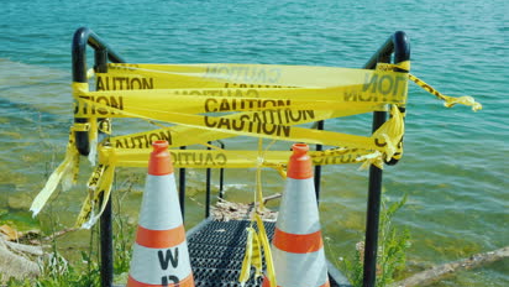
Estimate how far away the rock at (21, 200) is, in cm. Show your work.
Endpoints: (7, 200), (32, 200)
Physical size ≈ 34.8 cm
Apparent size = 32 - 7 = 25 px
Focal length ≈ 550 px
Depth = focal length · physical size / apparent size = 550 · 34.8 / 25 = 765.6 cm
